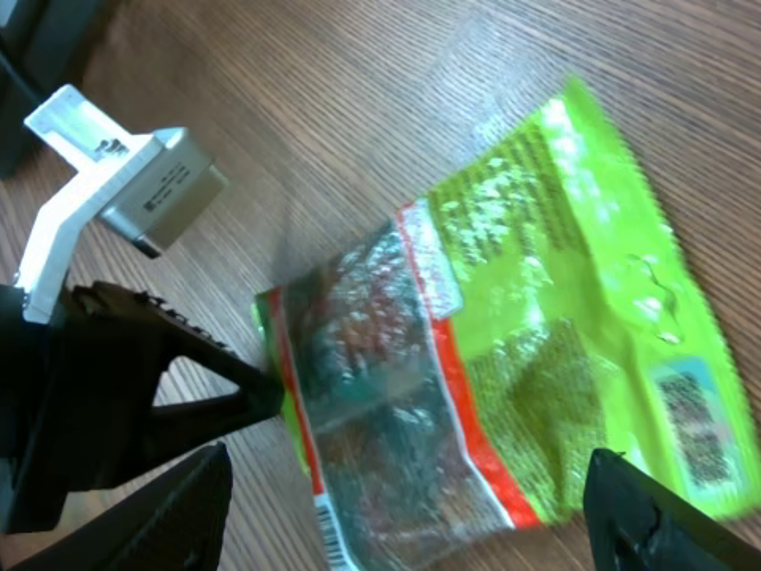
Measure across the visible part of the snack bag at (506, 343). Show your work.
True span ~ 17.2 cm
Endpoints: (283, 412), (696, 286)
Apparent span = sqrt((696 - 283)**2 + (412 - 286)**2) = 432 px
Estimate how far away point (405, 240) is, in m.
0.22
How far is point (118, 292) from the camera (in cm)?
19.1
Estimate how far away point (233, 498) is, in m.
0.25
